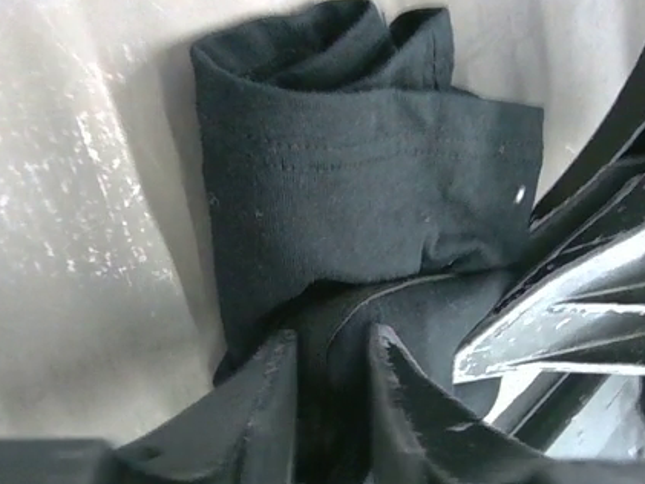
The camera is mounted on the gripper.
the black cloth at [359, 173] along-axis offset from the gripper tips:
2.4 cm.
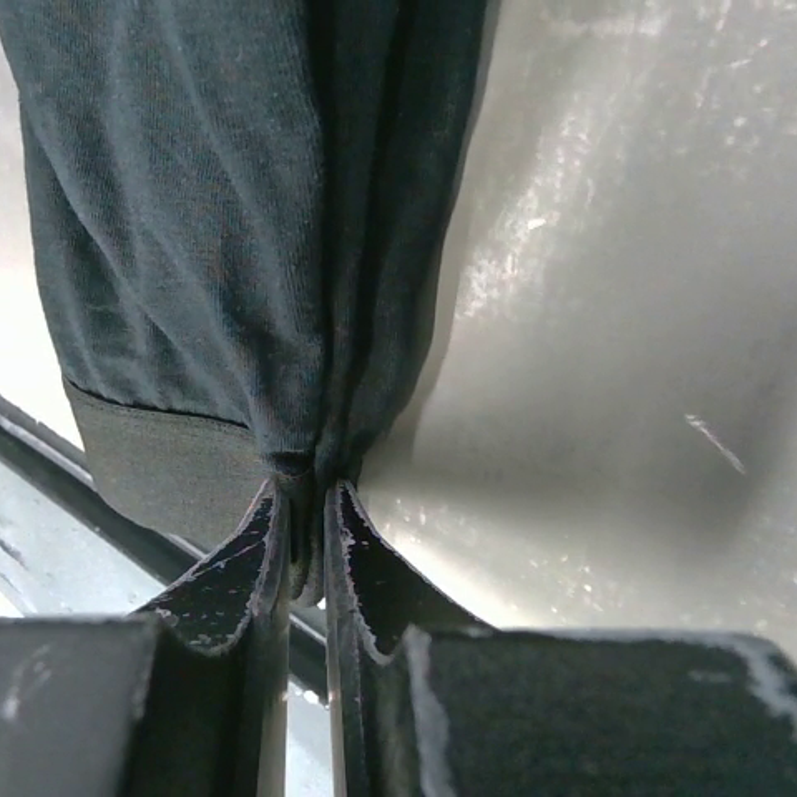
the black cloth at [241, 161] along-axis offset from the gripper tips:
1.9 cm.
